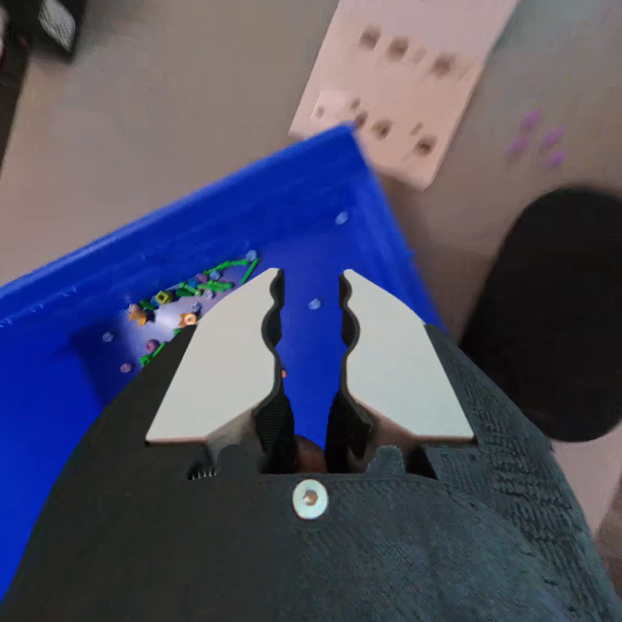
How far off is the open instruction booklet at (399, 68) from the blue bin at (197, 217)? (in mm) 199 millimeters.
Report the depth value at the open instruction booklet at (399, 68). (in mm) 217 millimeters.
Depth to the blue bin at (197, 217), please. (in mm) 154 millimeters.
The point at (274, 304) to the point at (238, 266), how far? (in mm) 152 millimeters.
Measure the point at (160, 69) to the point at (320, 165), straight line. (in mm) 193 millimeters.
Looking from the camera, how much further away is the point at (391, 18) than the point at (469, 387)? (in mm) 137 millimeters.
What's the z-distance of the point at (150, 7) from the camera? (in mm) 227 millimeters.
